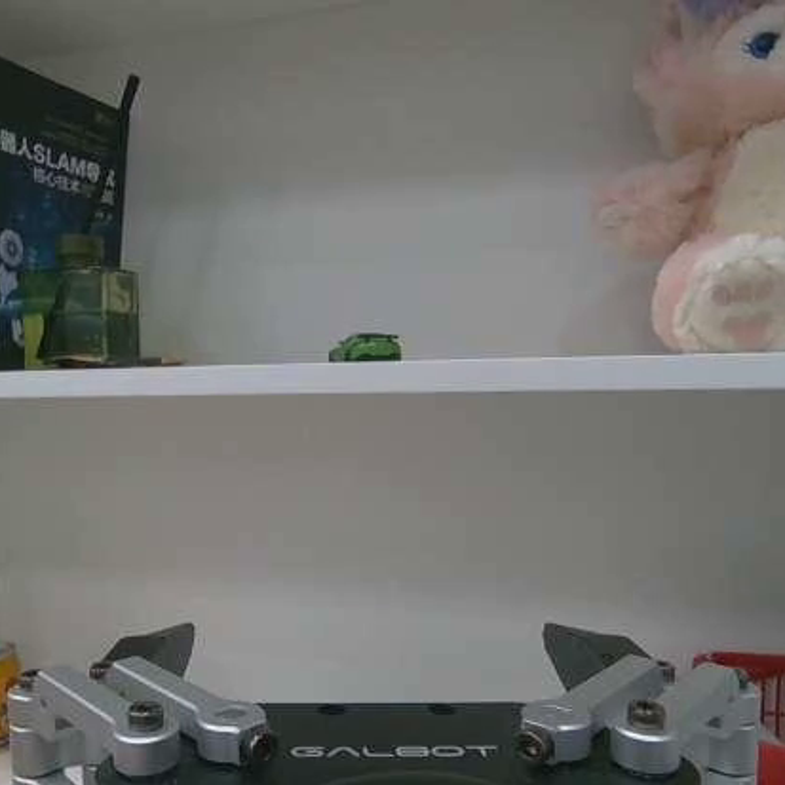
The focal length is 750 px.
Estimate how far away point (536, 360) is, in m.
0.403
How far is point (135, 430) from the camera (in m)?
0.755
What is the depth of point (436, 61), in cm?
63.0
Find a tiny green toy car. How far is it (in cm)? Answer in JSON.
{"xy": [369, 346], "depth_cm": 51.1}
